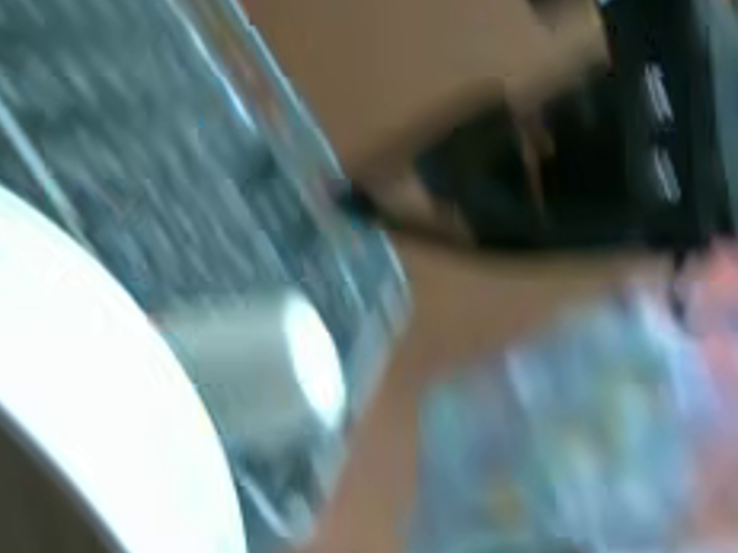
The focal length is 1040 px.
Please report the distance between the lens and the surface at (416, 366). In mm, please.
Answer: 1040 millimetres
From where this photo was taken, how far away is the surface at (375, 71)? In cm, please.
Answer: 98.6 centimetres
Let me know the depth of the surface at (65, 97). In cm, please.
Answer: 61.9 centimetres
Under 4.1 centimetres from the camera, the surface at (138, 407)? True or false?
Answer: False
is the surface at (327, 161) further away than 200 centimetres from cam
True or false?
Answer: False
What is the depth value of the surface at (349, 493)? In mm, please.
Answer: 792 millimetres
